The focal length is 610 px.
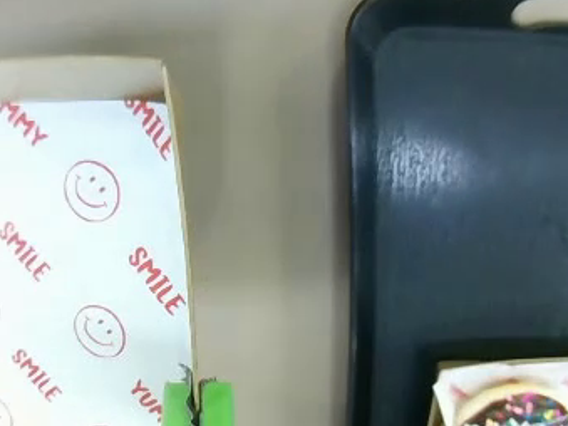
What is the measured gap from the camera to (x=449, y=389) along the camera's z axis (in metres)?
0.334

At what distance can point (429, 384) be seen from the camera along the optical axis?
37.1 centimetres

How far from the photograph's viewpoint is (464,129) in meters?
0.341

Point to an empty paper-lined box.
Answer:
(9, 294)

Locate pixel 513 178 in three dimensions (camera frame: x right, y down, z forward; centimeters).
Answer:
(13.7, -2.2, 34.7)

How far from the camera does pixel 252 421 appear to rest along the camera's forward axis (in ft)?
1.245

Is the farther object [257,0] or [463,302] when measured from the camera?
[463,302]

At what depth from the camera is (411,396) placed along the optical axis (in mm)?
372

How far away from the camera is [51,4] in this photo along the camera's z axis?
32.5 centimetres

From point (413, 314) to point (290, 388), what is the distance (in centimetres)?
9.0

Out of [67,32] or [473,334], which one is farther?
[473,334]

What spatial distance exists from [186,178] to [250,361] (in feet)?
0.394

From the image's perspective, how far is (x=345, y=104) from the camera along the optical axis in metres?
0.342

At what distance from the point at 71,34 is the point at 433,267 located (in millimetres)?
252

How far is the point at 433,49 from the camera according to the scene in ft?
1.089

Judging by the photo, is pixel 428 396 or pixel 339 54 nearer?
pixel 339 54

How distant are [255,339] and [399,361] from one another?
3.58 inches

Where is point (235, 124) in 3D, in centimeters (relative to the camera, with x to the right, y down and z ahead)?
(-2.7, -5.0, 34.2)
